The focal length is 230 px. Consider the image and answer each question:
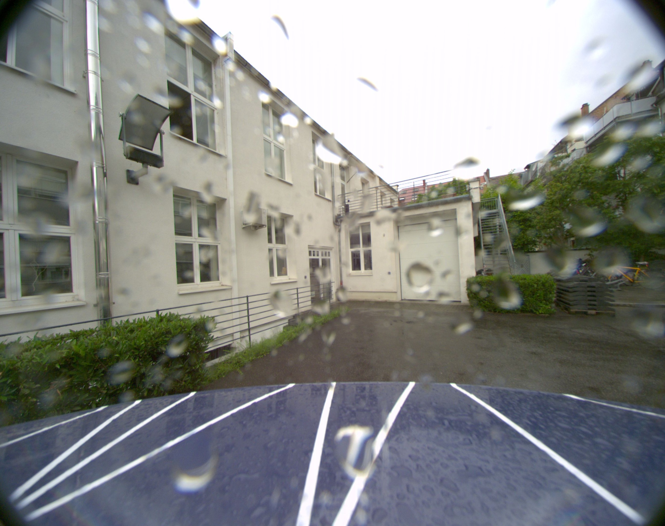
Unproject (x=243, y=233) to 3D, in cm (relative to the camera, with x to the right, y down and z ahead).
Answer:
(-261, -92, 677)

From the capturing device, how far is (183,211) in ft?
19.7

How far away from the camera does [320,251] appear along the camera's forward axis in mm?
10329

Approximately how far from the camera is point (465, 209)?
857cm

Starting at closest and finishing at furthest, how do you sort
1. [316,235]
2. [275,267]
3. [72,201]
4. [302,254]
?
[72,201] → [275,267] → [302,254] → [316,235]

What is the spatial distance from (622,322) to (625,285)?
670cm

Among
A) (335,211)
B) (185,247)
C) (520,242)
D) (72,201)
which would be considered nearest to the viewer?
(72,201)

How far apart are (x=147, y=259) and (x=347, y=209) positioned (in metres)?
8.37

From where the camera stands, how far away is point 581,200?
1196cm

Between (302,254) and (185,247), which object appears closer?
(185,247)

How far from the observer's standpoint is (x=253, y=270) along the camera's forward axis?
7.01 meters

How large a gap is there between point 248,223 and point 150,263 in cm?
249

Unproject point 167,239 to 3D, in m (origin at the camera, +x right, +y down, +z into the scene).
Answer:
(-3.62, -0.56, 5.09)

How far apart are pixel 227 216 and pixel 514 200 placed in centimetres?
1950

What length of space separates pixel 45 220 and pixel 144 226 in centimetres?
305

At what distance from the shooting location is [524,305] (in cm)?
618

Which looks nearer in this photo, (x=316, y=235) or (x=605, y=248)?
(x=316, y=235)

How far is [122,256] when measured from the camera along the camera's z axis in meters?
4.45

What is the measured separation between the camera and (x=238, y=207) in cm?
667

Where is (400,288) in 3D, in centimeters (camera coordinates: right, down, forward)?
(301, 102, 1055)

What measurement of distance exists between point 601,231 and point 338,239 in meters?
14.6

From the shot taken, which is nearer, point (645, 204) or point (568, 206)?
point (645, 204)

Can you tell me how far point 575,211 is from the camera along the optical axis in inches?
468
